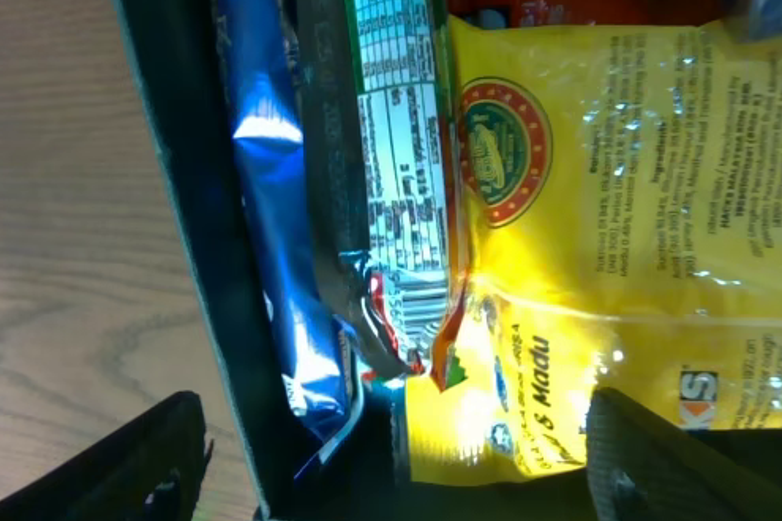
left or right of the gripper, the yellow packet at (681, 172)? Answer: right
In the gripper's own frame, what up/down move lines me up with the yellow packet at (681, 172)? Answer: 4.6 centimeters up
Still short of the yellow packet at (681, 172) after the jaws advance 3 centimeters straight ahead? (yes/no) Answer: No
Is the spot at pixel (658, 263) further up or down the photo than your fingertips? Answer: Up
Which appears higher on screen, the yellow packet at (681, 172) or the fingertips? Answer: The yellow packet at (681, 172)
